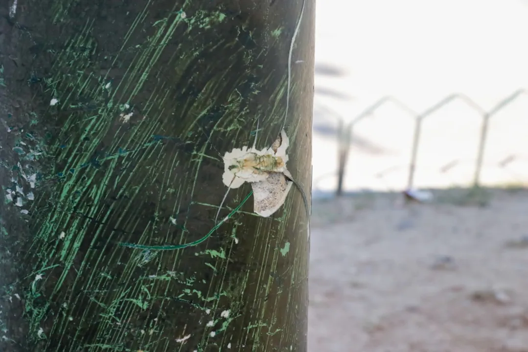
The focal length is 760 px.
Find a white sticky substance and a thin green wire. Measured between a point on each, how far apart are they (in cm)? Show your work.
White sticky substance: pixel (259, 177), depth ≈ 45.1 cm
Thin green wire: pixel (188, 244), depth ≈ 43.8 cm
Offset in the image plane ≈ 5.6 cm
Depth offset = 45.1 - 43.8 = 1.3 cm
Distance = √(offset in the image plane² + depth offset²) = √(5.6² + 1.3²) = 5.7 cm
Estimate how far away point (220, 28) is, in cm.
42.2
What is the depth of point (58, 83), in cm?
41.8
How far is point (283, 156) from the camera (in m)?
0.460
